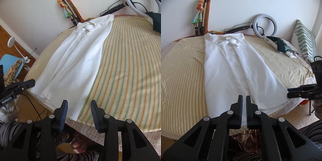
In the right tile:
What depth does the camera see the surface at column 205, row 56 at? 251 millimeters
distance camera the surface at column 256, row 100 178 millimeters
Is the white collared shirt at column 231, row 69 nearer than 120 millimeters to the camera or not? no
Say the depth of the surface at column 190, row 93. 164 millimeters
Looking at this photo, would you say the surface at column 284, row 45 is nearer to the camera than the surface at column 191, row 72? no
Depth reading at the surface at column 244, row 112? 153 millimeters
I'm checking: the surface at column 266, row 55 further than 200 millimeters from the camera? yes
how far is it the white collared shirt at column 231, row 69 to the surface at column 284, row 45 468 millimeters
